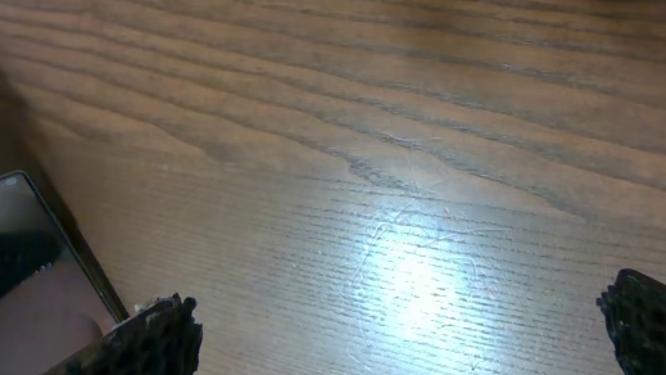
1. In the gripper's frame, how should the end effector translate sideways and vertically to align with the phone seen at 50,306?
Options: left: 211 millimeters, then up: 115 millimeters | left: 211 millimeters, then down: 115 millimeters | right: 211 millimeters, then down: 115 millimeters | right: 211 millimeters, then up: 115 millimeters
left: 211 millimeters, then down: 115 millimeters
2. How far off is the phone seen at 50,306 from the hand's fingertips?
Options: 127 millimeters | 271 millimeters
271 millimeters
